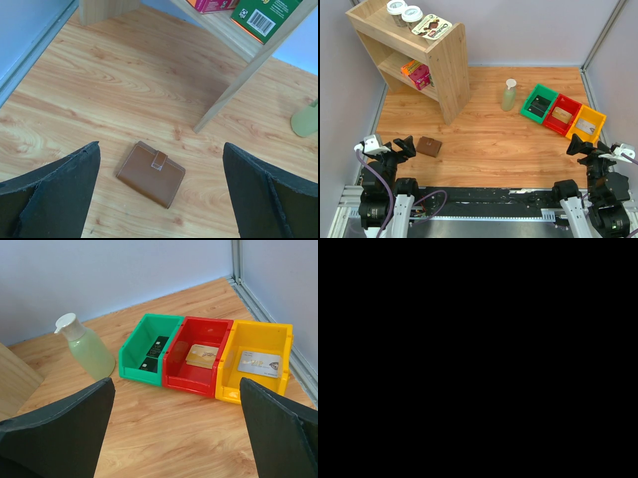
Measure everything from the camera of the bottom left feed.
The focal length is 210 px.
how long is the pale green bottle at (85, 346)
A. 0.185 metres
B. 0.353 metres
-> A. 0.185 metres
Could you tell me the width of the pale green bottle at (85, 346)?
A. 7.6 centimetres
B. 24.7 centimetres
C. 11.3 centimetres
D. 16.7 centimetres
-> A. 7.6 centimetres
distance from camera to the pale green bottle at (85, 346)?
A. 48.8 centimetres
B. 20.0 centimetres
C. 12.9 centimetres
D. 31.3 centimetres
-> A. 48.8 centimetres
